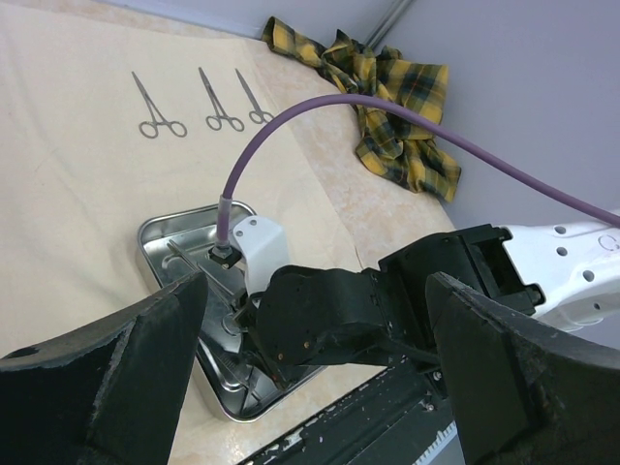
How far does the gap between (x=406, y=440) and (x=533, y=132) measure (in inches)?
26.22

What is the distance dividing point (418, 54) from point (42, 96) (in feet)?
2.711

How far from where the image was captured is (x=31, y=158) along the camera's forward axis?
417 mm

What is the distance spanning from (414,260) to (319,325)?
0.081 metres

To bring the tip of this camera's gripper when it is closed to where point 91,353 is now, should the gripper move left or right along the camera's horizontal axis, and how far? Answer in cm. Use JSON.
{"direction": "left", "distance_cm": 4.6}

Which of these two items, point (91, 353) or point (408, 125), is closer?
point (91, 353)

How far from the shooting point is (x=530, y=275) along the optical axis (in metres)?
0.238

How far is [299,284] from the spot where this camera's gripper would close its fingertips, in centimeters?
8.8

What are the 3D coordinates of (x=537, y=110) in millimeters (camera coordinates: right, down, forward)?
(466, -256, 785)

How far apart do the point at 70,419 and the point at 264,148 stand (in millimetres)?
605

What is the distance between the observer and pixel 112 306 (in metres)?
0.386

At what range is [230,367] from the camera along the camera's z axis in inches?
16.61

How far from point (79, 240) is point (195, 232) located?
128mm

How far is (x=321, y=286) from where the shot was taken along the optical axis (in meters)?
0.227

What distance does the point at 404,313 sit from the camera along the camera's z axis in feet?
0.808

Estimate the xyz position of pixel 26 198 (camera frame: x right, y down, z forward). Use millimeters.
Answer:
(-303, -37, 393)

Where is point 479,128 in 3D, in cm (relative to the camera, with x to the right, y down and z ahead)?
(38.2, -24.4, 87.5)

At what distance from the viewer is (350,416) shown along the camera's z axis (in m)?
0.480

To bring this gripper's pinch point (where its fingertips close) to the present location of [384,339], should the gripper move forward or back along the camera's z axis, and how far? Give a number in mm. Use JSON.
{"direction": "forward", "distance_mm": 82}

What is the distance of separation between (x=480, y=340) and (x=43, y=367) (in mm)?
97

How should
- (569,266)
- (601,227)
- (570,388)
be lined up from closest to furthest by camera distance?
(570,388), (569,266), (601,227)

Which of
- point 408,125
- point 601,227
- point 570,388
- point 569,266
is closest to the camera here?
point 570,388

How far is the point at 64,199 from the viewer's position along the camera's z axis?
0.415 meters

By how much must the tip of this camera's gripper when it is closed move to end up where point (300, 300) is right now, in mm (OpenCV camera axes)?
(-10, 22, 83)

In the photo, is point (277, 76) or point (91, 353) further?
point (277, 76)

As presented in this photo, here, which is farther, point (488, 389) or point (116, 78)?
point (116, 78)

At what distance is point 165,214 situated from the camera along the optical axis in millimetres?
475
